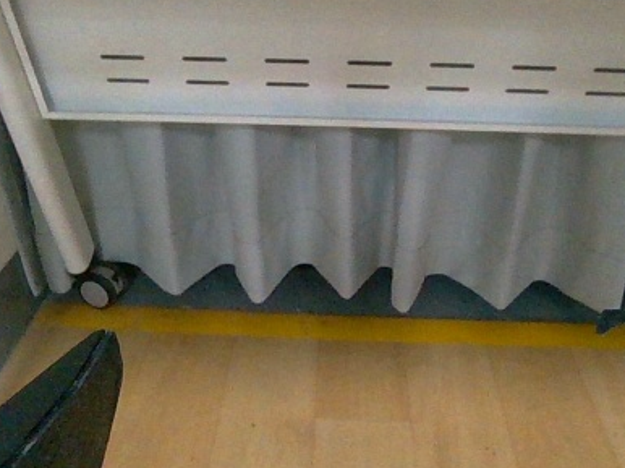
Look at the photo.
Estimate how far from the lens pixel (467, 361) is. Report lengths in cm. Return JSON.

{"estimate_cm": 85.4}

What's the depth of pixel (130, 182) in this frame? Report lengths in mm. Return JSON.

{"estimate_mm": 851}

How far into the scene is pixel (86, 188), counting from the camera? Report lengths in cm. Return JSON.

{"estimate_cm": 86.1}

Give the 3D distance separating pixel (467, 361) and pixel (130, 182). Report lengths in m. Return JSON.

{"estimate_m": 0.501}

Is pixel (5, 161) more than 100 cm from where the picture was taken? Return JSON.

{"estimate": false}

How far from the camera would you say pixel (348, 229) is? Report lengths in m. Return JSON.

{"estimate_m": 0.850}

